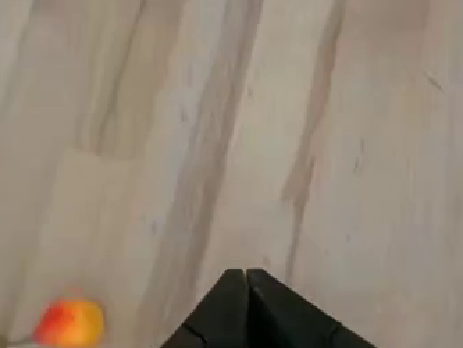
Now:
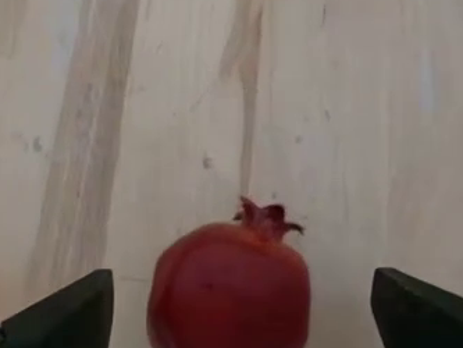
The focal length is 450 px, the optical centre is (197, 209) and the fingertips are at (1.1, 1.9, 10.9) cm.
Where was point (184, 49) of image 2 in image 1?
[259, 177]
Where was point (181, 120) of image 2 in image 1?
[252, 226]
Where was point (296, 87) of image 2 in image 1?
[331, 215]
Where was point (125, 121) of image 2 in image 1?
[214, 223]
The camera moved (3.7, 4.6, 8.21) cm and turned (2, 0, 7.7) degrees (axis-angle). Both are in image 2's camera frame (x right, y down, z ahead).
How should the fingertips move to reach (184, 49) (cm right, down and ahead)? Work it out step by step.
In image 1: (259, 177)
Lens distortion: small
Corrected for the turn = (259, 177) rotated by (-2, 0, -7.7) degrees = (255, 185)
Shift in y = 185 - 49 = 136 px
Pixels from centre = 185 - 209 = -24 px
Depth = (focal length * move down - pixels from centre * move ahead) / shift = (450 * 4.6 - (-24) * 8.21) / 136 = (2070 - (-197.04)) / 136 = 2267.04 / 136 = 16.7 cm
Right of the camera = (x - centre x) * depth / focal length = (184 - 197) * 16.7 / 450 = -0.5 cm
Down from the camera = (y - centre y) * depth / focal length = (49 - 209) * 16.7 / 450 = -5.9 cm
Offset = (right, down, depth) - fingertips = (-0.5, -5.9, 16.7) - (1.1, 1.9, 10.9) = (-1.6, -7.8, 5.8) cm
Between the fingers? no
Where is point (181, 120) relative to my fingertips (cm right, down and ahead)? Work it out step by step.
In image 1: (252, 226)
Lens distortion: small
Corrected for the turn = (252, 226) rotated by (-2, 0, -7.7) degrees = (255, 234)
Shift in y = 234 - 120 = 114 px
Pixels from centre = 234 - 209 = 25 px
Depth = (focal length * move down - pixels from centre * move ahead) / shift = (450 * 4.6 - 25 * 8.21) / 114 = (2070 - 205.25) / 114 = 1864.75 / 114 = 16.4 cm
Right of the camera = (x - centre x) * depth / focal length = (181 - 197) * 16.4 / 450 = -0.6 cm
Down from the camera = (y - centre y) * depth / focal length = (120 - 209) * 16.4 / 450 = -3.2 cm
Offset = (right, down, depth) - fingertips = (-0.6, -3.2, 16.4) - (1.1, 1.9, 10.9) = (-1.7, -5.1, 5.5) cm
Between the fingers? no
